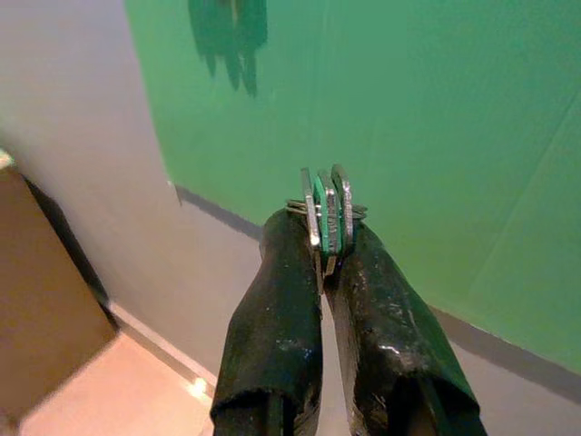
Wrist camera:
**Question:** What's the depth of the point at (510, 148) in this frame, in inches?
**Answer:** 6.8 inches

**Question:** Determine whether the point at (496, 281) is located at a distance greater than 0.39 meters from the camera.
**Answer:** no

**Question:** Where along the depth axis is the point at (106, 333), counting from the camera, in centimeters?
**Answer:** 90.3 centimeters

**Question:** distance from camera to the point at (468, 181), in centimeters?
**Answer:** 19.1 centimeters

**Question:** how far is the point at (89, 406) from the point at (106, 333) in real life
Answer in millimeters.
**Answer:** 159 millimeters

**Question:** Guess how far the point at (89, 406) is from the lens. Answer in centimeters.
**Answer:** 84.2 centimeters

